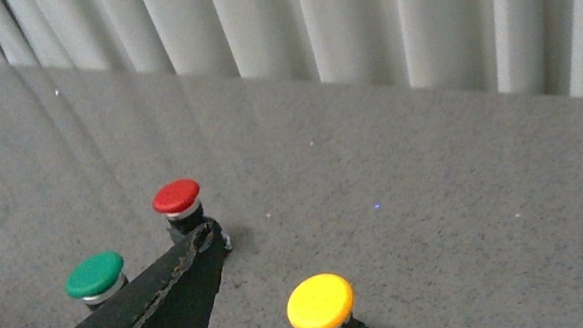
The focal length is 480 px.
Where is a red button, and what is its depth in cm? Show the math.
Position in the image: (178, 194)
Edge pixels: (154, 208), (199, 185)
Size in pixels = sqrt((199 - 154)^2 + (208 - 185)^2) = 51 px
Actual size: about 3.9 cm
Depth = focal length * actual size / size in pixels = 480 * 3.9 / 51 = 36.7 cm
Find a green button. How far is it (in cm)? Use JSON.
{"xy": [94, 275], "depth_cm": 32.9}
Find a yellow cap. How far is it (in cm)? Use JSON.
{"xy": [321, 301], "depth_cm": 27.5}
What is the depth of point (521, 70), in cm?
56.6
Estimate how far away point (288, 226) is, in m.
0.45
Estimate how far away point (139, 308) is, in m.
0.07
